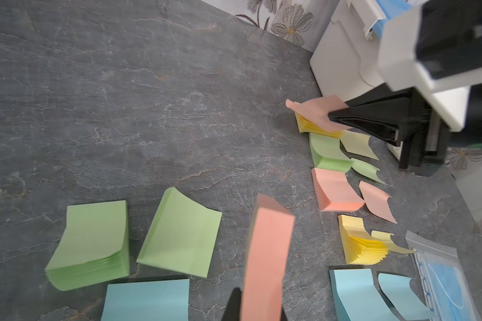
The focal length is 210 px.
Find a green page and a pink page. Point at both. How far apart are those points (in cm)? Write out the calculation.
Green page: at (178, 247), depth ~ 22.6 cm
Pink page: at (272, 222), depth ~ 6.0 cm
Gap across the image ~ 10.4 cm
Depth gap = 22.6 - 6.0 = 16.6 cm
Distance = sqrt(gap across the image**2 + depth gap**2) = sqrt(10.4**2 + 16.6**2) = 19.6 cm
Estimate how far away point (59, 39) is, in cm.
28.7
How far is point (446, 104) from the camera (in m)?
0.143
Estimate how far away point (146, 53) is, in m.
0.339
